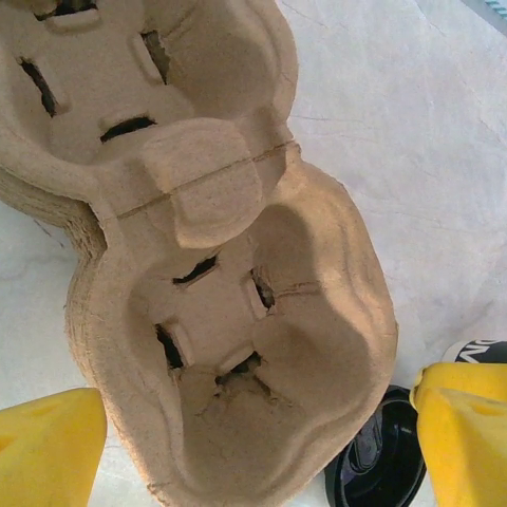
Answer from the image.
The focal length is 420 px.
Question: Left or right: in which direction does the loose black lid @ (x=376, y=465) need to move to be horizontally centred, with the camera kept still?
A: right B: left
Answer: B

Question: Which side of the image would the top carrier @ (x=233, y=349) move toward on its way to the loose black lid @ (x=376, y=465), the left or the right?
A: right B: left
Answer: A

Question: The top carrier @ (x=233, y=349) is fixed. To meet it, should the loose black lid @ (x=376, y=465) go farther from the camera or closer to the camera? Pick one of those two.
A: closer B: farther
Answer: A

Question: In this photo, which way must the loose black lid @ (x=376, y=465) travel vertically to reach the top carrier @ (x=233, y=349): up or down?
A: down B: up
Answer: B

